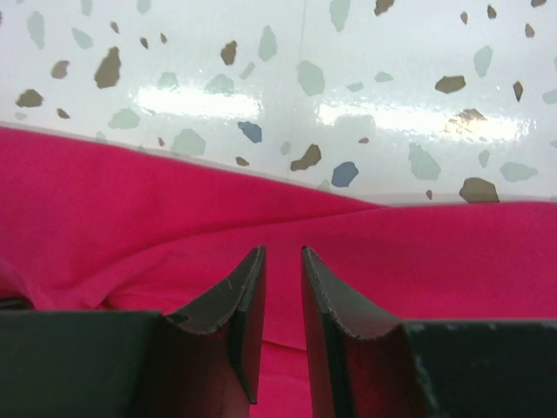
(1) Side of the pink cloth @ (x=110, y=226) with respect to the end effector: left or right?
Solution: Left
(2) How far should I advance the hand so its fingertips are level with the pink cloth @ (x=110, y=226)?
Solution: 0.05 meters
